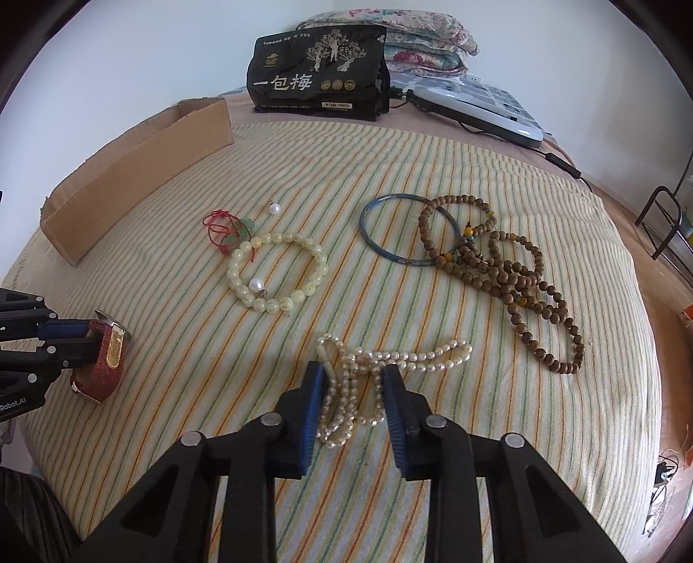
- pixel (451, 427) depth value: 0.071 m.
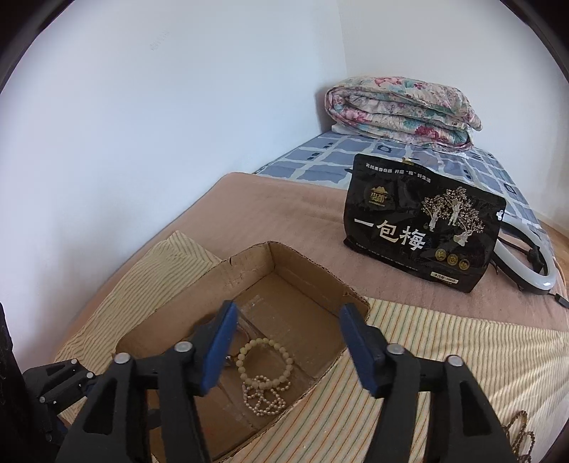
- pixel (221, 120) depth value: 0.513 m.
